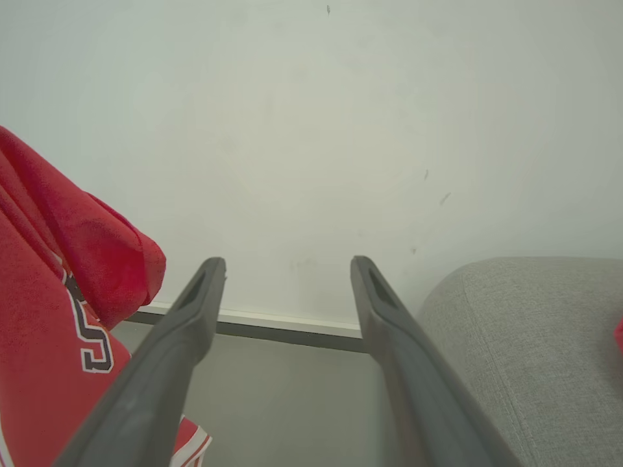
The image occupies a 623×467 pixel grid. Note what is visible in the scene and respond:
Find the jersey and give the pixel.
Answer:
(26, 285)

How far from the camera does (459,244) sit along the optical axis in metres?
0.496

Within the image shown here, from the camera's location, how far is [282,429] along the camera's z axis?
49.3 cm

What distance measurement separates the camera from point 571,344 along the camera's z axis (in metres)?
0.234

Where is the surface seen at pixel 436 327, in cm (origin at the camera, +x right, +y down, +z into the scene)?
(13.6, 10.3, 33.9)

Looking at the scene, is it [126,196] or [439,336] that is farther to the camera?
[126,196]

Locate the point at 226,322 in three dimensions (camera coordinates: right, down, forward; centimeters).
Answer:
(-18.0, 18.8, 64.6)

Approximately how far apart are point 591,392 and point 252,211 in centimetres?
46.2

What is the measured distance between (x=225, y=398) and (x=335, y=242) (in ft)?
1.132

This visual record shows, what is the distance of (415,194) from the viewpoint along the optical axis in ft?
1.562

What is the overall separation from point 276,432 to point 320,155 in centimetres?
44.7

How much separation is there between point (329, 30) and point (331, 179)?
0.188 meters

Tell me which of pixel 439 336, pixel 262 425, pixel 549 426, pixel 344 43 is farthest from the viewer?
pixel 262 425

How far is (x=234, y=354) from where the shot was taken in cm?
62.7

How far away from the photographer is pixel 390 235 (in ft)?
1.670

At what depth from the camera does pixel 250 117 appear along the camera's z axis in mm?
469

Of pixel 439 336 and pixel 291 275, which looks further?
pixel 291 275

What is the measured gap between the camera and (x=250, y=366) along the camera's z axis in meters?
0.602
